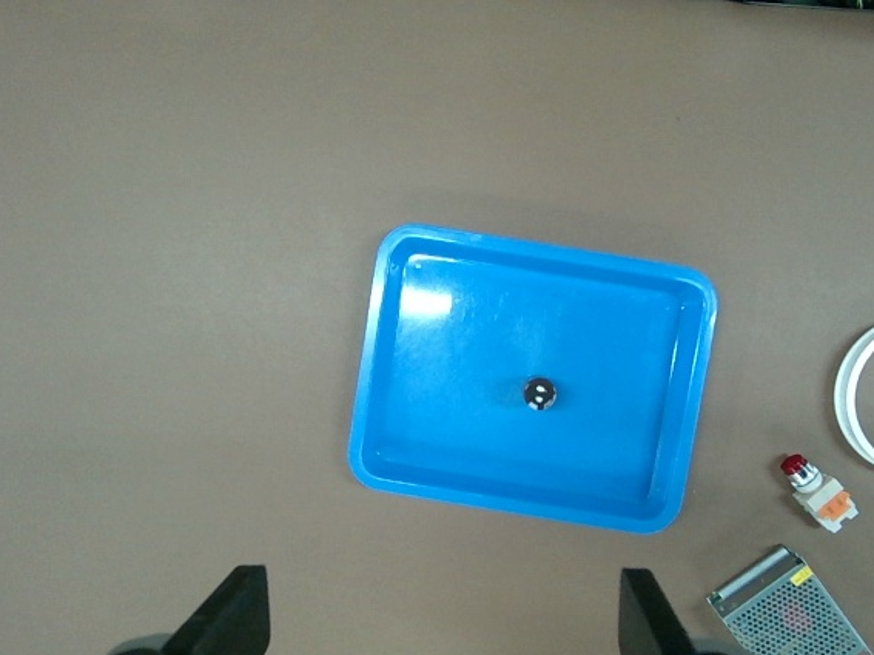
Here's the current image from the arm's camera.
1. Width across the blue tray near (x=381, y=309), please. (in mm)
About 335 millimetres.
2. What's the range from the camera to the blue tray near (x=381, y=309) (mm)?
It's about 588 millimetres away.
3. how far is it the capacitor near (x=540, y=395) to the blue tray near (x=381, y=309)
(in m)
Looks like 0.177 metres.
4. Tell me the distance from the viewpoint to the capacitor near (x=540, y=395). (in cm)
Somewhere near 55.9 centimetres.
